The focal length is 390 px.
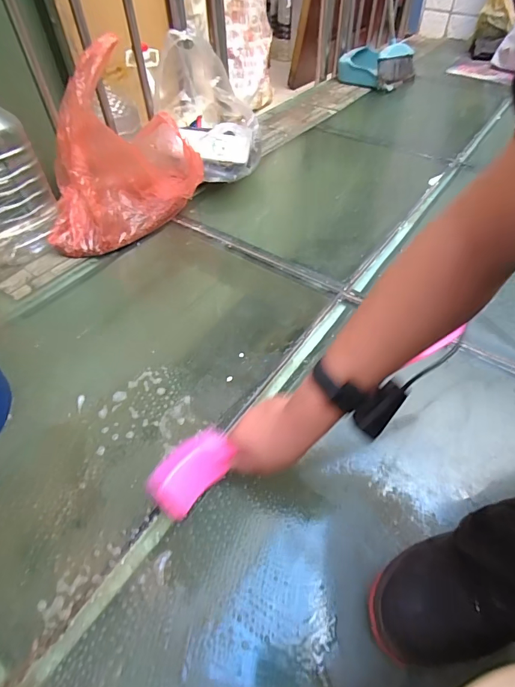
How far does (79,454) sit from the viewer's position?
1.750 feet

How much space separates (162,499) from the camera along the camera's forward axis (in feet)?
1.516

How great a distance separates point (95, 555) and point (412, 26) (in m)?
2.826

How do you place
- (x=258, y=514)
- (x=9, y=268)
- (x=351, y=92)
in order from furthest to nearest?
1. (x=351, y=92)
2. (x=9, y=268)
3. (x=258, y=514)

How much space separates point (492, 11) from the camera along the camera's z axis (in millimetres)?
1650

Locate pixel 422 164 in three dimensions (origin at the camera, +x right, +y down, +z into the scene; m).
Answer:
(0.473, -0.511, 1.090)

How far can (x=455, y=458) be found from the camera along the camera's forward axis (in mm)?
514

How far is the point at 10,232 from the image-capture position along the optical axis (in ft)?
2.683

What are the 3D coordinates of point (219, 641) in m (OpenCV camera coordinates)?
(-0.037, 0.295, 0.398)

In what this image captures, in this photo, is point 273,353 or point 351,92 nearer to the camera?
point 273,353

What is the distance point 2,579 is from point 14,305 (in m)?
0.465

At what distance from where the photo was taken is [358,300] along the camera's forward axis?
72.1 cm

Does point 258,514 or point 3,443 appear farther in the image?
point 3,443

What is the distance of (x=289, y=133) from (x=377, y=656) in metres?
1.292

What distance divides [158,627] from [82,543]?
0.422ft

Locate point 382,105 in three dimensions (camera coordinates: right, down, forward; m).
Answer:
(0.459, -0.870, 1.398)

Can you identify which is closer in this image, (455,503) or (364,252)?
(455,503)

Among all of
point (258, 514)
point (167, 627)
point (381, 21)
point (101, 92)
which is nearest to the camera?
point (167, 627)

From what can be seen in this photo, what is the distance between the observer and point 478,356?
62.8 cm

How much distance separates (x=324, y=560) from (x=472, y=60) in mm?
2145

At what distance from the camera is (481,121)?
1.279m

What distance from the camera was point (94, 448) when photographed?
538 millimetres

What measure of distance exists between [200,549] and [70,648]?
5.80 inches
